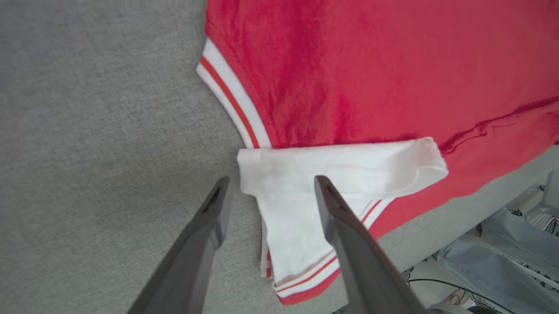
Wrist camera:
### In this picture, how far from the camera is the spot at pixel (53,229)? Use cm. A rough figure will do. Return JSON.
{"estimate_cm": 11}

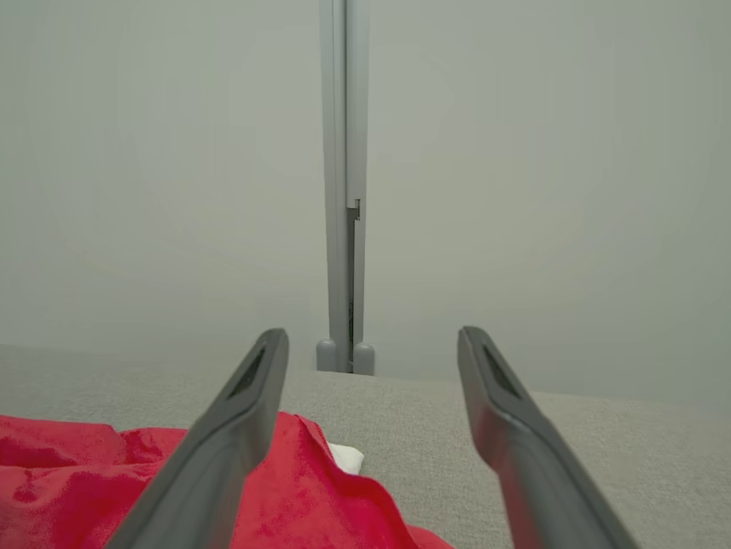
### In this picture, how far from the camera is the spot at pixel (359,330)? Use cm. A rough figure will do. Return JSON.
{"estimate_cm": 77}

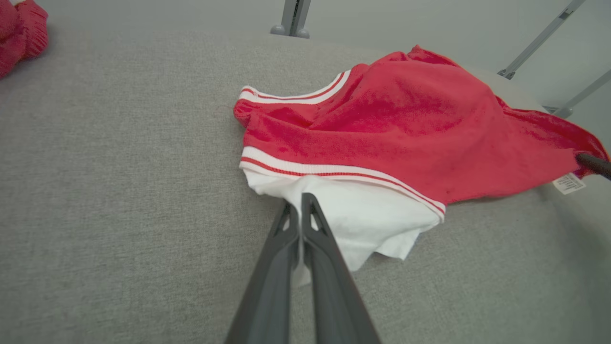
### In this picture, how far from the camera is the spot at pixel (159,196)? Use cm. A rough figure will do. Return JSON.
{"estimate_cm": 15}

